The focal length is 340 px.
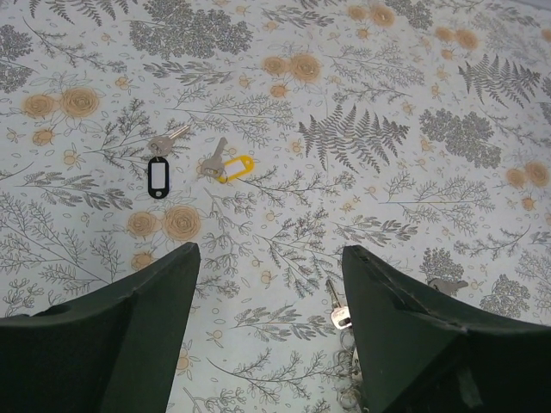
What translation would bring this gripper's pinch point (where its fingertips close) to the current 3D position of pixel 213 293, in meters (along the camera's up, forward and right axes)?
(-0.066, 0.191, -0.062)

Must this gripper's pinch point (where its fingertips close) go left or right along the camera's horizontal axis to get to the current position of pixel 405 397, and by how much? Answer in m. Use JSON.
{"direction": "right", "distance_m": 0.035}

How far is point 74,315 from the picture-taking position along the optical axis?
70mm

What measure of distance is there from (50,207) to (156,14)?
0.903 ft

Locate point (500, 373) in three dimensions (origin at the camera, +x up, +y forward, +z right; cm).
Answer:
(-2.5, 5.1, 3.5)

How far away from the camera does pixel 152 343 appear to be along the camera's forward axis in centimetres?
9.6

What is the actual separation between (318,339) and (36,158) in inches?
13.71

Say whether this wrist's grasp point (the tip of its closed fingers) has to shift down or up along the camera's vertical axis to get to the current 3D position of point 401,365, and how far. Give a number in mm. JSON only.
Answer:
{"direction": "down", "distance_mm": 20}

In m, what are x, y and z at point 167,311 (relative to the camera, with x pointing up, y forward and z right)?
(-0.033, 0.108, -0.036)

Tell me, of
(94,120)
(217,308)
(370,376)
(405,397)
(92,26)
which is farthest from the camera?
(92,26)

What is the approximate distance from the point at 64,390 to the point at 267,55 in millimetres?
449

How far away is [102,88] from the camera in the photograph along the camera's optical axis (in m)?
0.381

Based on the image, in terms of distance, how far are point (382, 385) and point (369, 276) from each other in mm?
33

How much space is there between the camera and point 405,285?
9.7 cm

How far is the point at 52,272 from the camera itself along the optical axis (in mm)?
317

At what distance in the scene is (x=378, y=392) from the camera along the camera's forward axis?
0.102 metres

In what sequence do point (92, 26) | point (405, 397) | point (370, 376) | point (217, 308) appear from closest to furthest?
point (405, 397), point (370, 376), point (217, 308), point (92, 26)

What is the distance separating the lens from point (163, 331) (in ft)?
0.341

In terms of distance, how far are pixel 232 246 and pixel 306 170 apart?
0.127m

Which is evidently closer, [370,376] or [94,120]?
[370,376]

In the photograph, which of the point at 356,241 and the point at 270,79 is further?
the point at 270,79

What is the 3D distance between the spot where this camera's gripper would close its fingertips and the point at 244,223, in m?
0.222

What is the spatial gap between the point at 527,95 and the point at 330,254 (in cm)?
42.9

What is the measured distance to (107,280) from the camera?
32.4cm

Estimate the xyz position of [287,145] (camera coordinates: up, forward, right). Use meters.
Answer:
(0.079, 0.407, 0.013)

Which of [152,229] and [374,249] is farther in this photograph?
[374,249]

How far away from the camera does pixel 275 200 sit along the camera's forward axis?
1.258 feet
